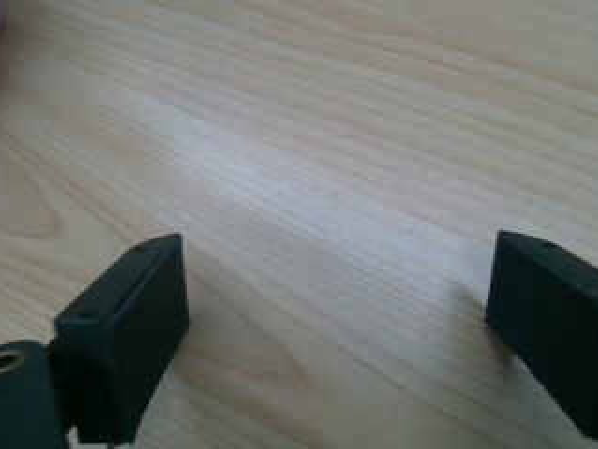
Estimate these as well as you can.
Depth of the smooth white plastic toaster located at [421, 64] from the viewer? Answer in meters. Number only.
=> Not visible
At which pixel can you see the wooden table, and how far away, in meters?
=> [391, 120], 0.135 m
